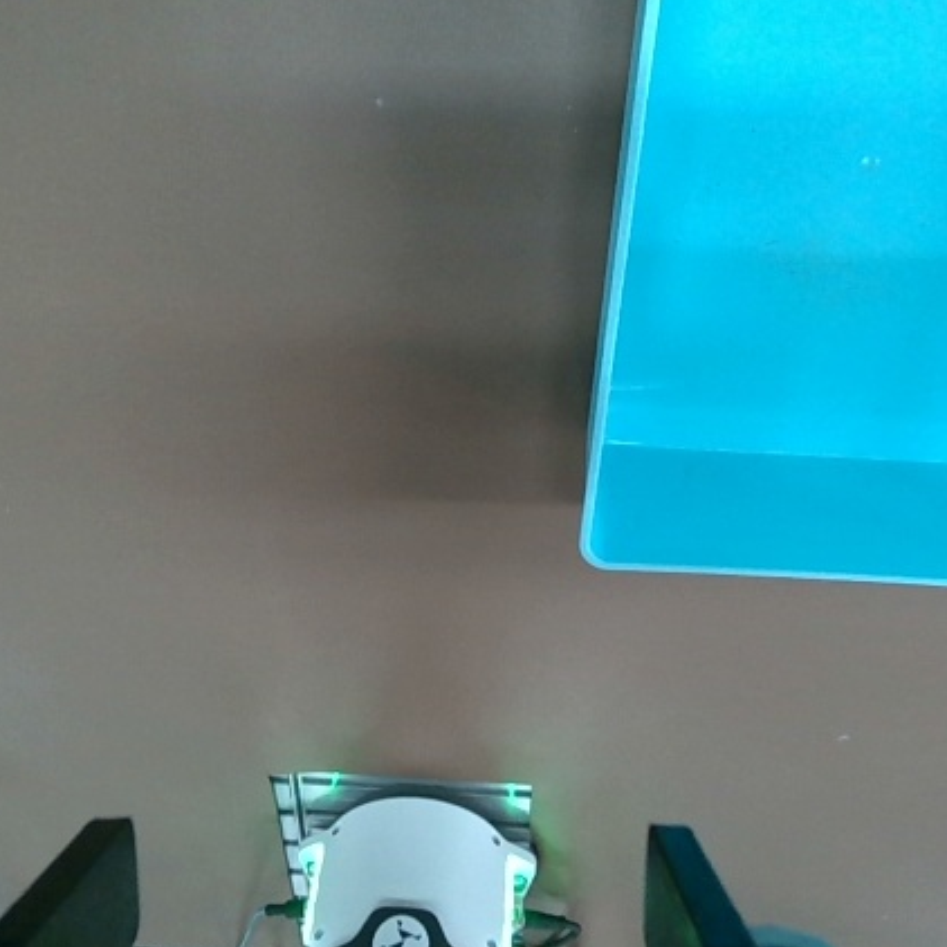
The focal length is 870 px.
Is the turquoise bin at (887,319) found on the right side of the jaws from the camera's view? Yes
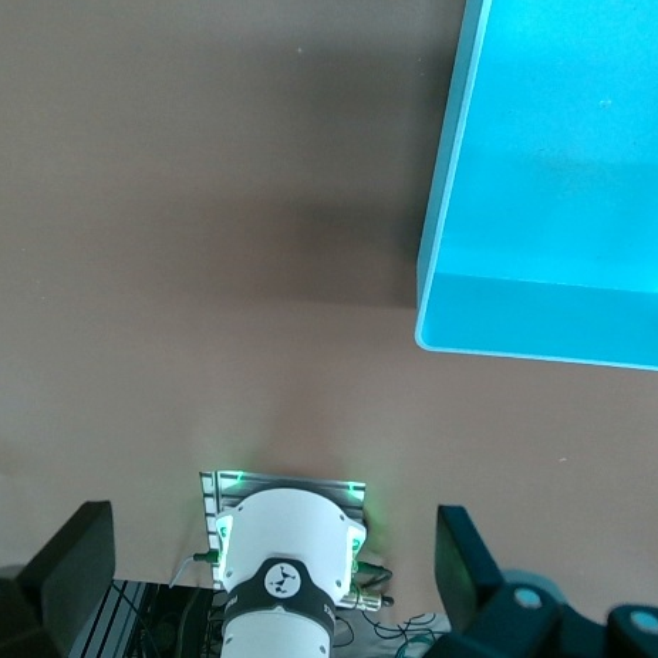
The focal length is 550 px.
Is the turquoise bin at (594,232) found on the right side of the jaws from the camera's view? Yes
